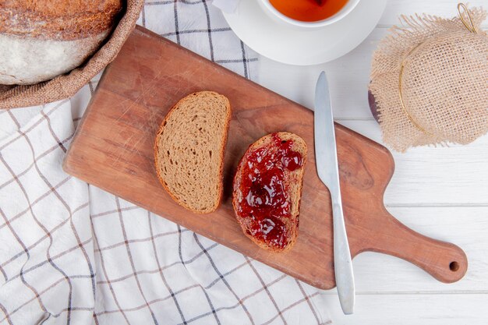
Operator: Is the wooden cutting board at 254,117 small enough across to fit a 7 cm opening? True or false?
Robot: false
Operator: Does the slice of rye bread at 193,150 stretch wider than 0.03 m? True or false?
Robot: true
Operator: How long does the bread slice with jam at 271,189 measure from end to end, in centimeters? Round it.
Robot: 10 cm
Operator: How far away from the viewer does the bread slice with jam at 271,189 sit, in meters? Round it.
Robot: 0.69 m
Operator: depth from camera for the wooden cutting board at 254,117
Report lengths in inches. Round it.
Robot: 28 in
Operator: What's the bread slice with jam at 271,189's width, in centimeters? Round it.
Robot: 6 cm
